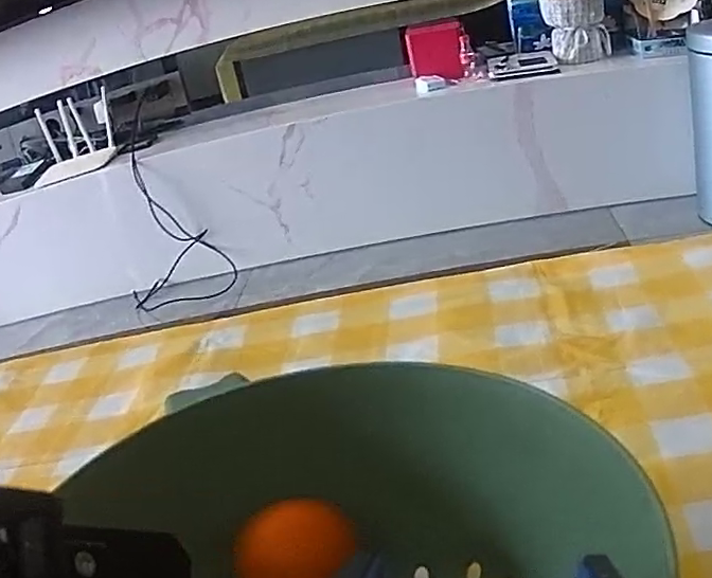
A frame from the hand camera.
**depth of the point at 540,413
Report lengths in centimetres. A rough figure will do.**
The camera is 23 cm from the point at 540,413.

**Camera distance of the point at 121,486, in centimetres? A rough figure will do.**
About 26 cm.

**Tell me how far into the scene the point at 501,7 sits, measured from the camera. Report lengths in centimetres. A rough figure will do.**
Roughly 175 cm.

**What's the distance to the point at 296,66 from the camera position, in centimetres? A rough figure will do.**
I'd estimate 184 cm.

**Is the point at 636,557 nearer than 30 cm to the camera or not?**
yes

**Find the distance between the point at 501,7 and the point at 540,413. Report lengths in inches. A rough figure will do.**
I get 67 in.

